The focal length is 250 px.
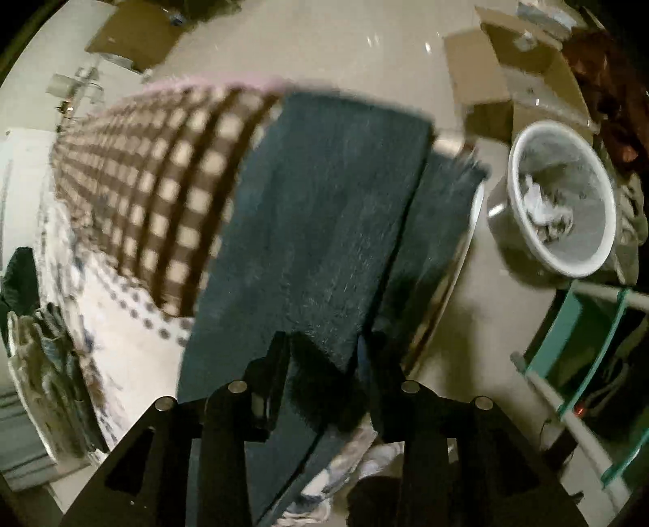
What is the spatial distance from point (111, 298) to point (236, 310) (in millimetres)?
223

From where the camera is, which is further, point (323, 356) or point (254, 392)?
point (323, 356)

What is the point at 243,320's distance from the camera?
14.1 cm

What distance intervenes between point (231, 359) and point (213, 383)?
0.085 feet

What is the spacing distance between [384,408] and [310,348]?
6.1 centimetres

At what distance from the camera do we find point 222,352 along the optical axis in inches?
5.69

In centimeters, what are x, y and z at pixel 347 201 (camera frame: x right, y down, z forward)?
(1.5, -3.8, 12.0)

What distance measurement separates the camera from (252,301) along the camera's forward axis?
139 mm

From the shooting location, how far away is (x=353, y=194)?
0.119 m

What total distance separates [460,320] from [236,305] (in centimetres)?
15.8

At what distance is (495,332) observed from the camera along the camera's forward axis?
6.07 inches

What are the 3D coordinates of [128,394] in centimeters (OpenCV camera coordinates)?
(-26.5, 16.7, 24.4)

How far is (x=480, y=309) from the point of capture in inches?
6.22

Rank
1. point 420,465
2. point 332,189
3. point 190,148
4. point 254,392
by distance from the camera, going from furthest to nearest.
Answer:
point 190,148 → point 332,189 → point 254,392 → point 420,465

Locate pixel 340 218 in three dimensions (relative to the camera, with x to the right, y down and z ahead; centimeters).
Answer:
(1.2, -2.9, 12.1)

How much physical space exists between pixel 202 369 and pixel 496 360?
0.731ft

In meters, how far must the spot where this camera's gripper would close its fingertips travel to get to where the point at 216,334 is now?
0.067

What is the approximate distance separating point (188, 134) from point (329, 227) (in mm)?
172

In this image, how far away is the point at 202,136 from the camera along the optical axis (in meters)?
0.174

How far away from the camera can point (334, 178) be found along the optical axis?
0.400 feet

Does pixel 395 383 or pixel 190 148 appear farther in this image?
pixel 190 148

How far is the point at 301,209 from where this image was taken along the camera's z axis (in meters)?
0.128

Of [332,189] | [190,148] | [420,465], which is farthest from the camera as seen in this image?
[190,148]

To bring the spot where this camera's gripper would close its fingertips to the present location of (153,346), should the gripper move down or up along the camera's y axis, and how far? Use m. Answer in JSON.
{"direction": "down", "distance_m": 0.038}

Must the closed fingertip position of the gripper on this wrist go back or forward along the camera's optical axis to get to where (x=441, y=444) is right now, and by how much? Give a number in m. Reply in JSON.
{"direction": "back", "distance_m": 0.081}

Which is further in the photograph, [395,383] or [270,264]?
[270,264]

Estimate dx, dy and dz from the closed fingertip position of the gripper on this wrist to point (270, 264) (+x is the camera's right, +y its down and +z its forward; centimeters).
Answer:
(-2.6, -4.3, 0.6)
